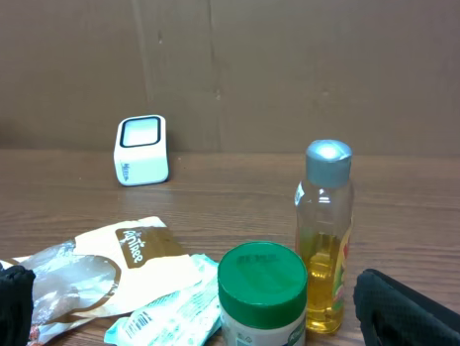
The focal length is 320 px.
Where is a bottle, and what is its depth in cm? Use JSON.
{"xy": [324, 196], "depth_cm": 22.9}
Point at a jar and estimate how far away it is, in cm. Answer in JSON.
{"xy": [262, 277], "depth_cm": 22.6}
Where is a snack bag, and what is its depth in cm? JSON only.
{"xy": [107, 272], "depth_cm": 32.2}
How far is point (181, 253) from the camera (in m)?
0.347
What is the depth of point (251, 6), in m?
0.525
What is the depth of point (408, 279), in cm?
31.8
